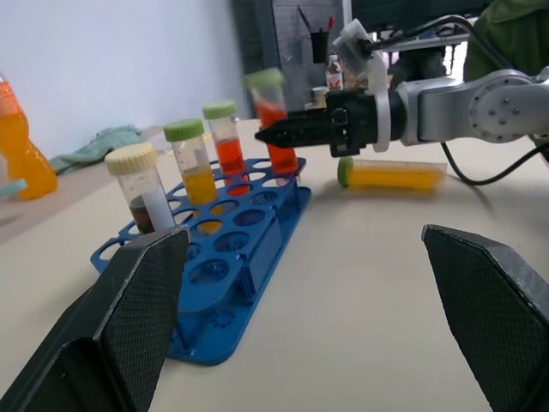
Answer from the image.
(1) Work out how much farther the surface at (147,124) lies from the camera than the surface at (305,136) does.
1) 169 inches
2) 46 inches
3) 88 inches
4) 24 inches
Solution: 4
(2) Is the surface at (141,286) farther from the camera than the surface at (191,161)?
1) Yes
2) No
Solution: 2
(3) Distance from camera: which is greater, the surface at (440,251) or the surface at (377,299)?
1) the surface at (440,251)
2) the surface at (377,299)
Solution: 2
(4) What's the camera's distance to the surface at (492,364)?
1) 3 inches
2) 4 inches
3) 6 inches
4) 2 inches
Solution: 1
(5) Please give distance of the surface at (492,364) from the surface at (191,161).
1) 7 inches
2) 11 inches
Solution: 2
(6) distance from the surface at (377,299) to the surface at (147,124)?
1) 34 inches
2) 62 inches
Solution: 1
